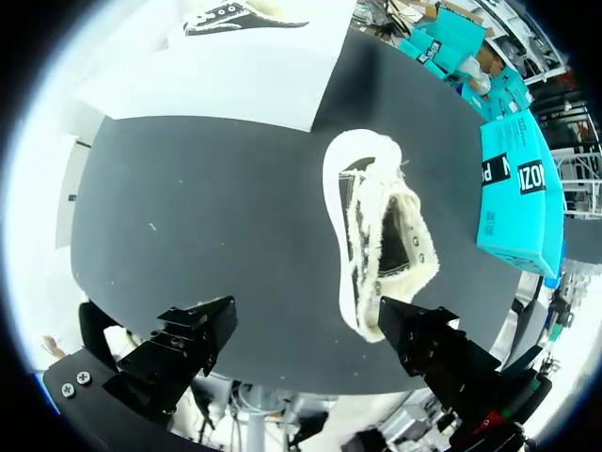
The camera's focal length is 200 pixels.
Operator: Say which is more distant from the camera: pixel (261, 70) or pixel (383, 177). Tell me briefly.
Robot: pixel (383, 177)
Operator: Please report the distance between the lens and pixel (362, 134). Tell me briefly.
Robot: It's roughly 198 millimetres from the lens.
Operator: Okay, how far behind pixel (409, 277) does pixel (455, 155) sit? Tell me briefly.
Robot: by 93 millimetres
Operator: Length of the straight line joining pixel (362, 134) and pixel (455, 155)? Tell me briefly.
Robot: That's roughly 238 millimetres.
